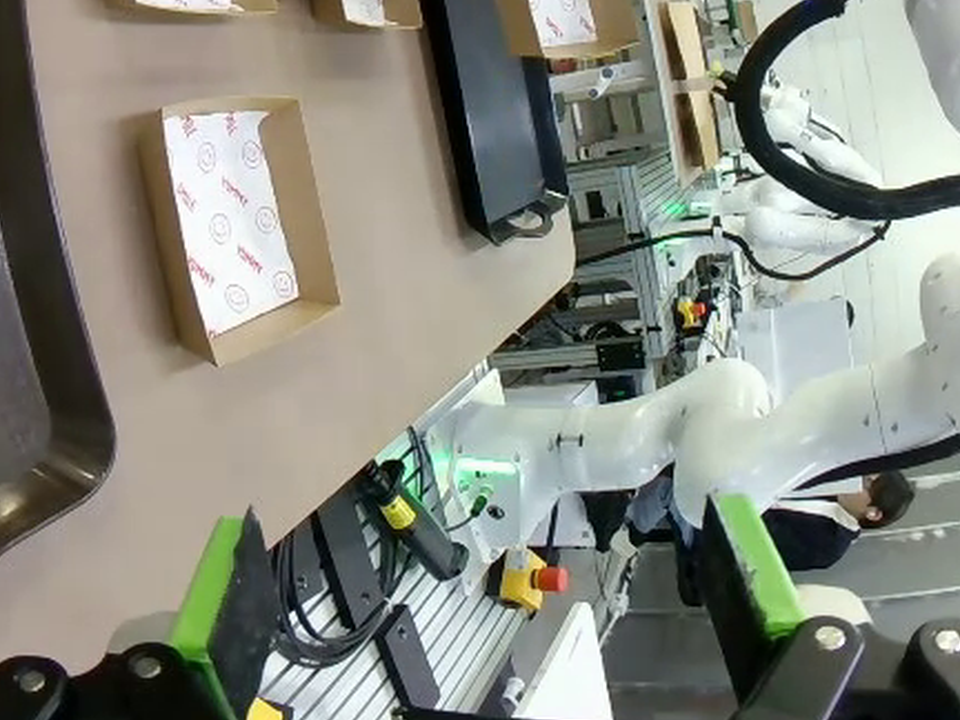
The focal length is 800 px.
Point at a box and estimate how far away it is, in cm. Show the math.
Position in the image: (281, 132)
Edges: (213, 99), (264, 347)
Apparent span = √((264 - 213)² + (347 - 99)²) = 253 px
Actual span ≈ 15.7 cm
Distance = focal length · actual span / apparent span = 800 · 15.7 / 253 = 49.6 cm
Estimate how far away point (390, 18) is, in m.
0.689
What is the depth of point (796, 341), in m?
2.638
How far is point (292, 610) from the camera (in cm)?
66.3
